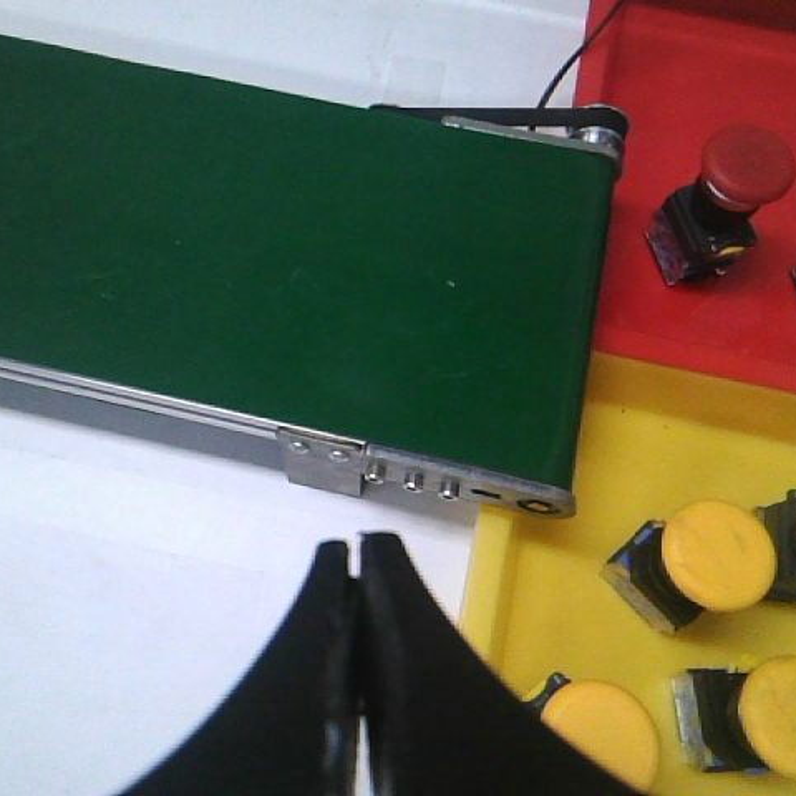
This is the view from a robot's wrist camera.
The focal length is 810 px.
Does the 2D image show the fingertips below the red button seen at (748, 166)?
yes
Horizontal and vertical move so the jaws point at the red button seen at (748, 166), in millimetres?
right by 158, then up by 34
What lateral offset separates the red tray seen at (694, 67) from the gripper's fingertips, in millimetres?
right by 183
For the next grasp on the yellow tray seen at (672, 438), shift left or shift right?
right
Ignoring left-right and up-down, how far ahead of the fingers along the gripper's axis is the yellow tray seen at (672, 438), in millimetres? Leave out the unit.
243
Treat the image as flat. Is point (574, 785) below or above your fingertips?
below
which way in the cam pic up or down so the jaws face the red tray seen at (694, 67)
up
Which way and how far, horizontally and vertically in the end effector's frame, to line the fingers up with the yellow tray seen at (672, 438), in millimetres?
right by 141, then down by 85
